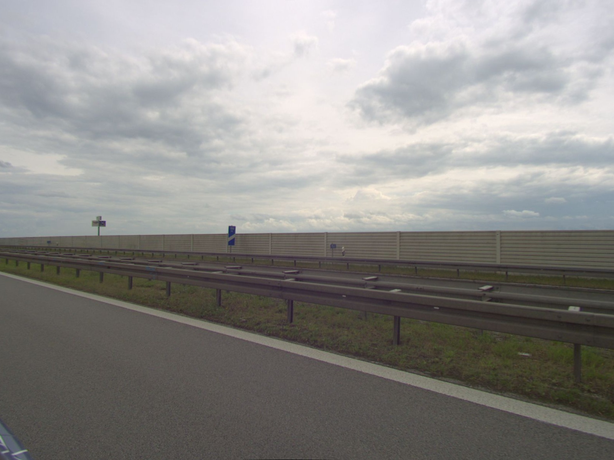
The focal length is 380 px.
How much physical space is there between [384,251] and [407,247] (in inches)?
54.5

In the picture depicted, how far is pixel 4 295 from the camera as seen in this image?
9541 mm

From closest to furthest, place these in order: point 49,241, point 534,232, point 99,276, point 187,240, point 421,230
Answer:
point 99,276 < point 534,232 < point 421,230 < point 187,240 < point 49,241

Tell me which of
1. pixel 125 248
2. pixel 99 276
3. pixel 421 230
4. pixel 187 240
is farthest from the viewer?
pixel 125 248

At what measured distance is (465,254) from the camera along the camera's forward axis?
18959mm

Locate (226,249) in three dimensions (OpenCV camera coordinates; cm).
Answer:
(-652, 152, 3073)

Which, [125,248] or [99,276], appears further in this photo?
[125,248]

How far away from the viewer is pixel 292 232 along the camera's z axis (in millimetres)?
26184

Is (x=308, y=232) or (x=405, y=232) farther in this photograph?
(x=308, y=232)

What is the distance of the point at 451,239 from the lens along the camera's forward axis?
19377 mm

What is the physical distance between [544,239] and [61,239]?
6100cm

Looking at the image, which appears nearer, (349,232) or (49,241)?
(349,232)

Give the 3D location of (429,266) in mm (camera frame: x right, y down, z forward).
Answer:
(5742, 1657, 18188)

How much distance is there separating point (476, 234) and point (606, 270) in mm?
5379

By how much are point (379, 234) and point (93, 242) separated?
40872mm

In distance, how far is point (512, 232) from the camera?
17.7m

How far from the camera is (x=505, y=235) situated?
17848mm

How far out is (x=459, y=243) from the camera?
19.1 metres

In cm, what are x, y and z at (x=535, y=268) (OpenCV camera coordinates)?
(903, 150, 1553)

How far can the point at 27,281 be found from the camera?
40.8 ft

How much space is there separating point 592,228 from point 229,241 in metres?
22.1

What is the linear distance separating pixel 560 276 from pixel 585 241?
65.8 inches

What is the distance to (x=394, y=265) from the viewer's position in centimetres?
1931
